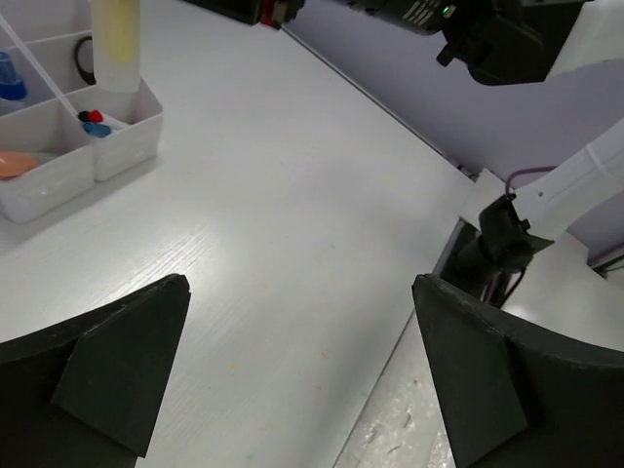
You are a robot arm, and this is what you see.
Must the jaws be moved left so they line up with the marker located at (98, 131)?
yes
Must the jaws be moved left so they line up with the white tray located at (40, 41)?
yes
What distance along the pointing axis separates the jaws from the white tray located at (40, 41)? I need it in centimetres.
30.6 cm.
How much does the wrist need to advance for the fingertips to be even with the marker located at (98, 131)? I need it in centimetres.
24.3 cm or so.
